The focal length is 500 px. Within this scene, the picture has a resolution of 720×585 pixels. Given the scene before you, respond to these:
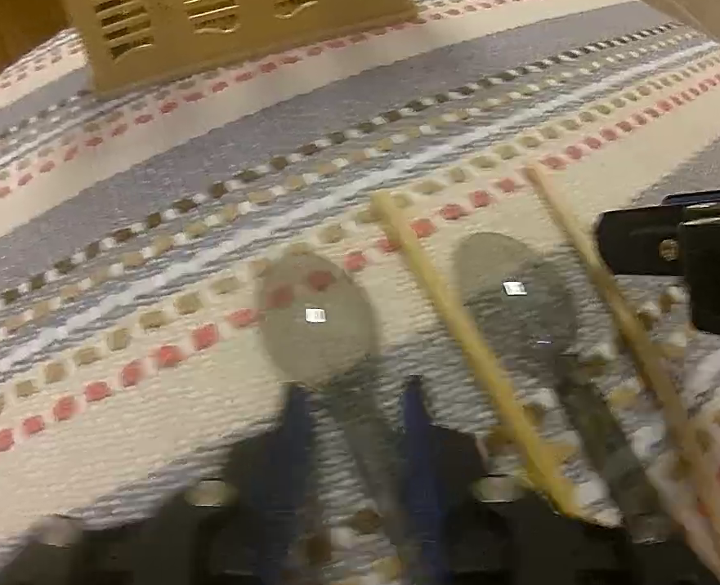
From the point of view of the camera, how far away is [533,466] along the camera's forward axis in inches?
4.63

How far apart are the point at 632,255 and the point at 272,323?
0.11 metres

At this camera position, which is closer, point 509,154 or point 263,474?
point 263,474

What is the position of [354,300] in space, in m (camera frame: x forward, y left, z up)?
(0.150, 0.002, -0.002)

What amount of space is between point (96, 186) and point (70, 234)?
25 mm

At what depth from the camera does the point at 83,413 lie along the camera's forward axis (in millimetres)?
130

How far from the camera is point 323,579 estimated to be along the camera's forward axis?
105 mm

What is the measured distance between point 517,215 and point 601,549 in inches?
4.75

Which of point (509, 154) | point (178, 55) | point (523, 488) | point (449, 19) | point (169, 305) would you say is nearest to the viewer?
point (523, 488)

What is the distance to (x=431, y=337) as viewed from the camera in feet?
0.47

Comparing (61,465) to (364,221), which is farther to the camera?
(364,221)

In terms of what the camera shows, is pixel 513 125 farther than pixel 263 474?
Yes

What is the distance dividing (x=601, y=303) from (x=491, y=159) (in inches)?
2.78

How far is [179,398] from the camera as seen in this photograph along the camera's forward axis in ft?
0.44

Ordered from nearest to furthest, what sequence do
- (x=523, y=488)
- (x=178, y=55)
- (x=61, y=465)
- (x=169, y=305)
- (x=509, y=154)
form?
(x=523, y=488), (x=61, y=465), (x=169, y=305), (x=509, y=154), (x=178, y=55)

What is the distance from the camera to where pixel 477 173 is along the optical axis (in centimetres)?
17.9

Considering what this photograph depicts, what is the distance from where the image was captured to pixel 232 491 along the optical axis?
0.08m

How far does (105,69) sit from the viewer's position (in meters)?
0.22

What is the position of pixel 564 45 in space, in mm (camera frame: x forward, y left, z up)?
(237, -113, 135)

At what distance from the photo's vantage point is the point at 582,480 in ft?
0.38

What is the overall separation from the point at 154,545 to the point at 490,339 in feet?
0.34

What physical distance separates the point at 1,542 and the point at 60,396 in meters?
0.05

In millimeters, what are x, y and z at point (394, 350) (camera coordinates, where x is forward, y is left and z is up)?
(140, -10, -16)
